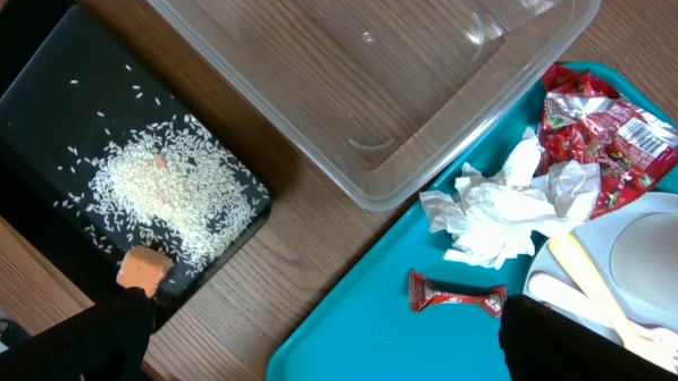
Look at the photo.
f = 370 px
Query: From the tips of the fingers, how far is it to the black tray @ (42,120) (millimeters)? Number only.
Result: 371
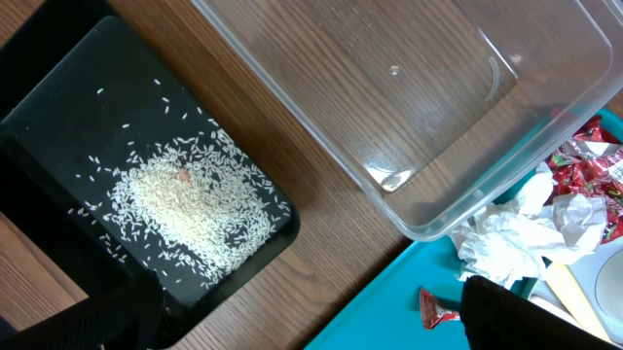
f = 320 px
Query: From the tips of the fingers, how far is it to the black tray @ (61,127) (millimeters)? Number only.
Result: 313
